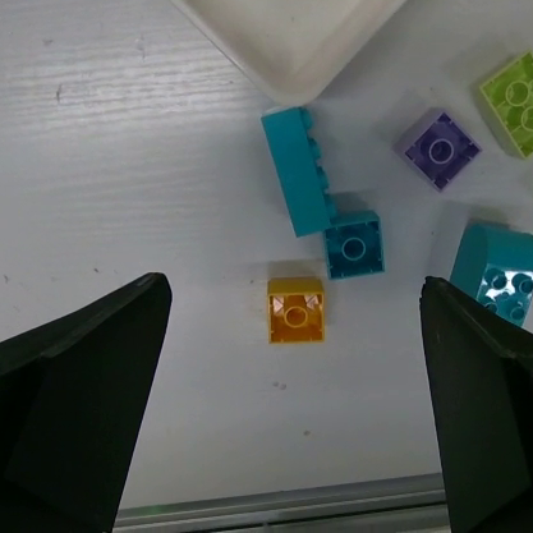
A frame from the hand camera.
The cyan lego near x=499, y=263 left or right of gripper?
A. right B. left

A. right

Holding the purple lego near x=436, y=146 in place, would the gripper need a rightward shift to come in line with it?
A. Yes B. No

A. Yes

Which direction in the image, down or up, should the cyan lego near x=499, y=263 be moved toward the purple lego near x=436, y=146?
A. down B. up

B. up

